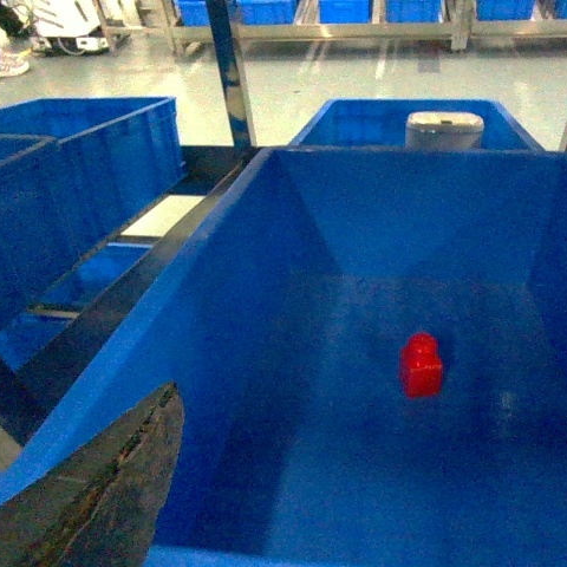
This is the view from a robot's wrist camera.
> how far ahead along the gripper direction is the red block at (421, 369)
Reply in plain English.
To be level with the red block at (421, 369), the gripper must still advance 26.1 cm.
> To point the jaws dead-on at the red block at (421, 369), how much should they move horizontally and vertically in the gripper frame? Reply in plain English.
The in-plane displacement from the gripper axis to the red block at (421, 369) amounts to 6.4 cm to the right and 20.5 cm down.
